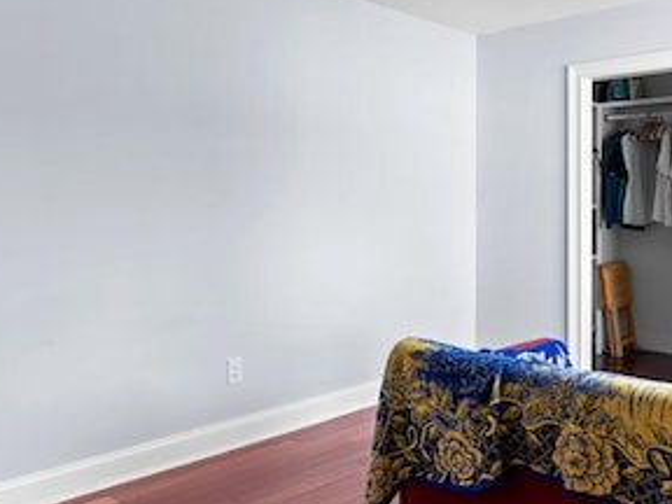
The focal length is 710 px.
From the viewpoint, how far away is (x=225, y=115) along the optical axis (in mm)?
3520

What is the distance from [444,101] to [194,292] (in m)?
2.12

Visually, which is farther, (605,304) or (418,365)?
(605,304)

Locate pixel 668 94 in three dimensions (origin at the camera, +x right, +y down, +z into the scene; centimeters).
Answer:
(254, -120, 498)

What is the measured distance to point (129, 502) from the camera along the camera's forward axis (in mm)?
3107

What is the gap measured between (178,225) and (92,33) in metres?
0.90

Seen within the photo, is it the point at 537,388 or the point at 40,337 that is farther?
the point at 40,337

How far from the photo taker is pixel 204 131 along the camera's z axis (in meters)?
3.45

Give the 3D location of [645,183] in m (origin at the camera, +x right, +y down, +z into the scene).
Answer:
(2.34, -0.51, 5.01)

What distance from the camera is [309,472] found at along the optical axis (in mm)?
3292

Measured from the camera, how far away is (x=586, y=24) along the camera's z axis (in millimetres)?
4116

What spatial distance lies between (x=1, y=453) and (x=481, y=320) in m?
2.99

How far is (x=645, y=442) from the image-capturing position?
5.30 ft

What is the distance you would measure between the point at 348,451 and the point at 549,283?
178 centimetres

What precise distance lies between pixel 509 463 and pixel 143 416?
192 cm

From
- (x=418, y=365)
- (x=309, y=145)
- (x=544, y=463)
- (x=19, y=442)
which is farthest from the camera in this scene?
(x=309, y=145)

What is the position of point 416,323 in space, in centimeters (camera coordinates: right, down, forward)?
(54, 44, 454)

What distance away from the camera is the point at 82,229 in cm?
314

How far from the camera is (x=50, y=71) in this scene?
3.00 meters

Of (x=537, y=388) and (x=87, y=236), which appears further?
(x=87, y=236)

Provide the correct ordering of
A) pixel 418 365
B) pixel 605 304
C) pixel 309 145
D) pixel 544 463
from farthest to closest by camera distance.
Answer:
1. pixel 605 304
2. pixel 309 145
3. pixel 418 365
4. pixel 544 463

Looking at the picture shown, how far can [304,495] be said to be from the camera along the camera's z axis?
305 cm

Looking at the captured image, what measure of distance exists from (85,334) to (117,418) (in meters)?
0.41
